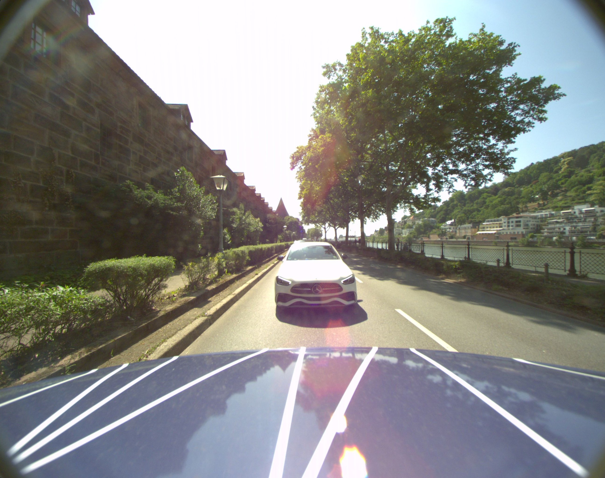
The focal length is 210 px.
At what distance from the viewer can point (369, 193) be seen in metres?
35.2

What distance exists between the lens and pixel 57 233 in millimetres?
6715

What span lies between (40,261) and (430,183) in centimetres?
2914

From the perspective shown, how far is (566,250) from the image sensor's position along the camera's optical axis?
814 cm

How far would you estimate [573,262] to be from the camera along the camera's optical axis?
7997 millimetres

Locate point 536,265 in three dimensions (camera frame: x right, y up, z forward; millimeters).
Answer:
(10134, -1072, 9243)

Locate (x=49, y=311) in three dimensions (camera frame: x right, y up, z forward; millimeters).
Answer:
(-2706, -748, 2265)

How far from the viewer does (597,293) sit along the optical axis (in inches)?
176

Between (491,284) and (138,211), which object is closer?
(491,284)

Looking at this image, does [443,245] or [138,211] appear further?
[443,245]

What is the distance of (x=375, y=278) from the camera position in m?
9.18

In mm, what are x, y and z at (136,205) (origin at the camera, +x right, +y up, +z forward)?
(-6311, 1358, 8042)

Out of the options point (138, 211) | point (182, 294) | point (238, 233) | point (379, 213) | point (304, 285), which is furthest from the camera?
point (379, 213)

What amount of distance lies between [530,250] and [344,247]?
77.3ft

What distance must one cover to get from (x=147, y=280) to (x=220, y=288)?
2.61 meters

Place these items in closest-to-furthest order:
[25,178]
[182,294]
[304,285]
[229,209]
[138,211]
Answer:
[304,285], [182,294], [25,178], [138,211], [229,209]

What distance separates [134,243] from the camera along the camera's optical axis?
8.08 meters

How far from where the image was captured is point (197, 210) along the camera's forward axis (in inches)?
437

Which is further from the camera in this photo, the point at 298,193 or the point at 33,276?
the point at 298,193

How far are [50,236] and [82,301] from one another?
591 cm

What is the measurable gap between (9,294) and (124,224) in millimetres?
3905

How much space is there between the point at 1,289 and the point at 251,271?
20.5 ft

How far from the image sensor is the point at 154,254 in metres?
8.82
